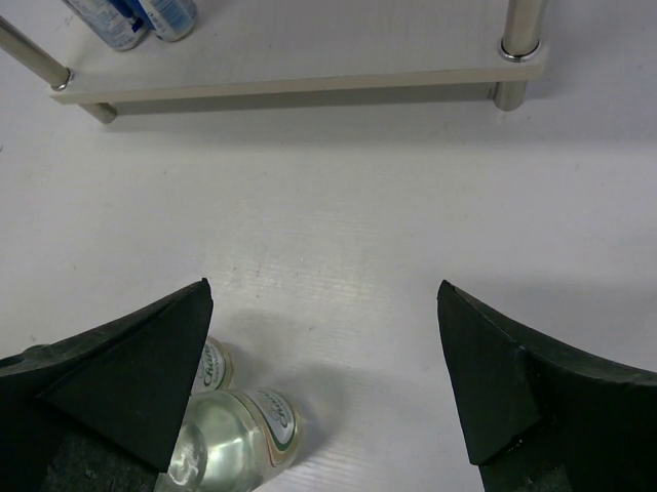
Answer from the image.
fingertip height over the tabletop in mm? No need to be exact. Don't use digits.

one hundred ninety-two millimetres

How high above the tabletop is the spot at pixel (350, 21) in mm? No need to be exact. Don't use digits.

sixty-four millimetres

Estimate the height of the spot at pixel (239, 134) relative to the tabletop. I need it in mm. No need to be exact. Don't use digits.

zero millimetres

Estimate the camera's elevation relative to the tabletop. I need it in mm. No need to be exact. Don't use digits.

three hundred thirty-three millimetres

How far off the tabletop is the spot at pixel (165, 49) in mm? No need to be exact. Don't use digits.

sixty-four millimetres

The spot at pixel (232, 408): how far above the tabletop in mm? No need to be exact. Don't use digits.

one hundred five millimetres

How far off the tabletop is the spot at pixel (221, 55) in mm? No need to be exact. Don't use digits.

sixty-three millimetres

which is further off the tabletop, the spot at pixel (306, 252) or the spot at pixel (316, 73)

the spot at pixel (316, 73)

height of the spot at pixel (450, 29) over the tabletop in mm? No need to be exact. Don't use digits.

sixty-four millimetres

